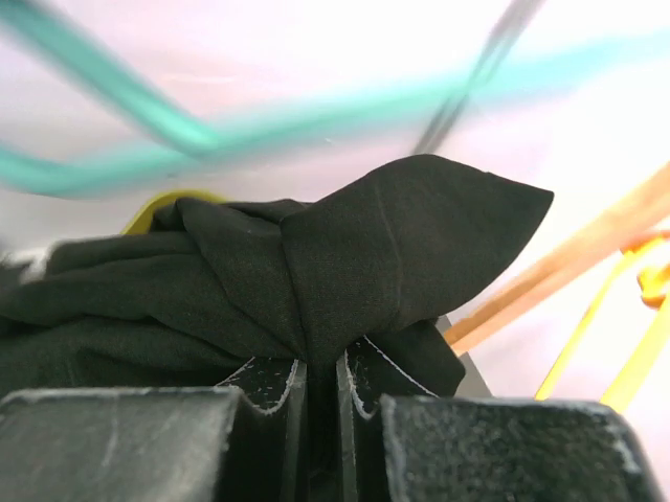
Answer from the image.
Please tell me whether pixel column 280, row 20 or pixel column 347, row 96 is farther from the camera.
pixel column 347, row 96

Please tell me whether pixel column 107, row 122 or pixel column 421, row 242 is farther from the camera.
pixel column 107, row 122

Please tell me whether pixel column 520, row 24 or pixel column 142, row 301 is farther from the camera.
pixel column 520, row 24

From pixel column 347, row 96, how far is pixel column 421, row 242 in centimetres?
~58.2 centimetres

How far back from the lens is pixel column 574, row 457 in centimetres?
~3.1 centimetres

